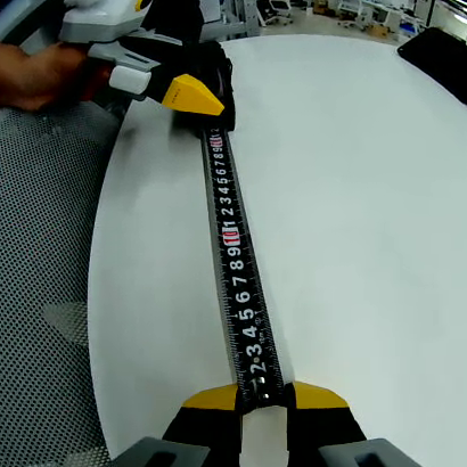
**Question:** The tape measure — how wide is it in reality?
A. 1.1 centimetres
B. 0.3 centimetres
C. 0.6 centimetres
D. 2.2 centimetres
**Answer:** D. 2.2 centimetres

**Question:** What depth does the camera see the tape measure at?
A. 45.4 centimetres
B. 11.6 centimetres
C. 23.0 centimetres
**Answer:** B. 11.6 centimetres

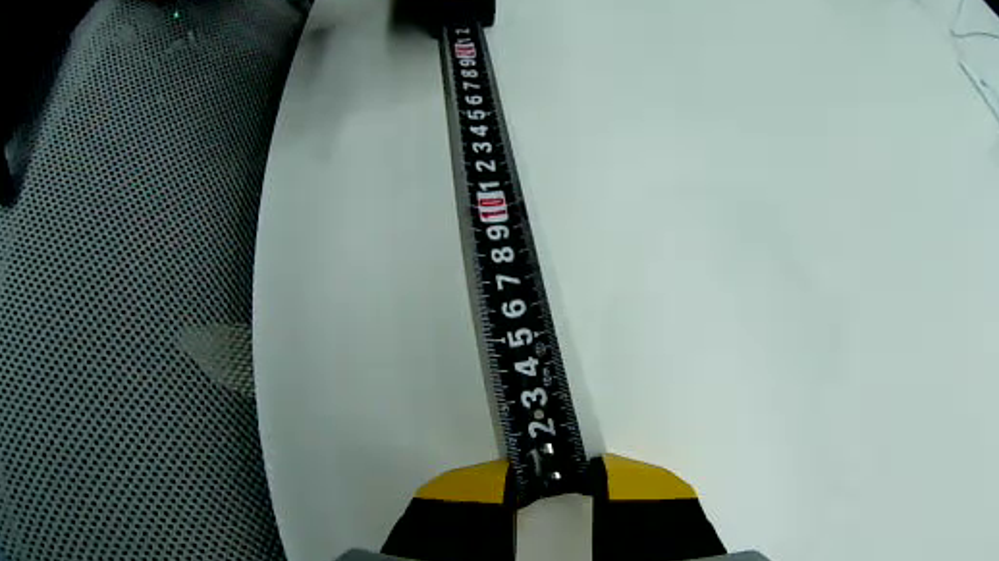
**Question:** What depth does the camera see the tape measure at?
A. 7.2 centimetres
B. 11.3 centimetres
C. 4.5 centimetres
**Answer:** B. 11.3 centimetres

